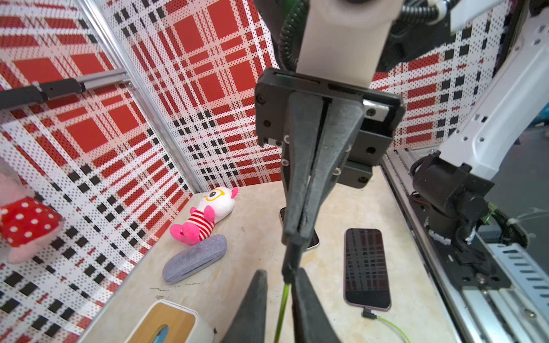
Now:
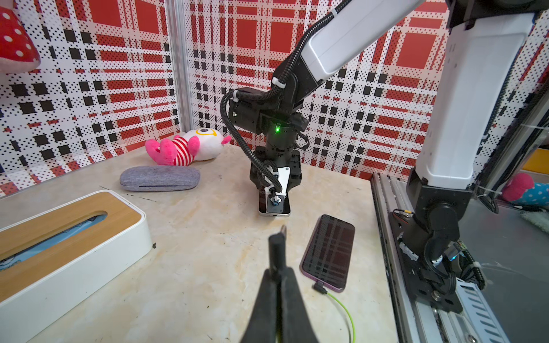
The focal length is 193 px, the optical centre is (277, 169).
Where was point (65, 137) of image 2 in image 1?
[105, 256]
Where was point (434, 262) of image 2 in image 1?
[468, 240]
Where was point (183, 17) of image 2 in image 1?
[152, 98]
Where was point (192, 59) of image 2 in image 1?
[175, 129]
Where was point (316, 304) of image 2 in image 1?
[371, 332]
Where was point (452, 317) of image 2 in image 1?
[503, 293]
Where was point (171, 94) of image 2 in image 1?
[171, 167]
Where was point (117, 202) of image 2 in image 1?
[171, 310]
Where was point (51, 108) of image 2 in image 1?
[86, 241]
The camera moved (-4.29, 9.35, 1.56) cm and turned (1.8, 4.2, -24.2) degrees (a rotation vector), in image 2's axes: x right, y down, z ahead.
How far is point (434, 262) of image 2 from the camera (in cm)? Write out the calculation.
In image 1: (468, 240)
Lens distortion: small
With the camera's turn undone = (468, 240) rotated by (-1.8, -4.2, 24.2) degrees = (401, 309)
Parallax in y = 309 − 262 = 47 px
Pixels from centre = 309 − 169 = 140 px
Depth = (focal length × move down − pixels from centre × move ahead) / parallax = (193 × 9.35 − 140 × 1.56) / 47 = (1804.55 − 218.4) / 47 = 1586.15 / 47 = 33.7 cm
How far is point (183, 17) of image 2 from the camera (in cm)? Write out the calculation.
In image 1: (152, 98)
Lens distortion: small, but non-square pixels can throw off triangulation
Depth by eye ≈ 64.0 cm
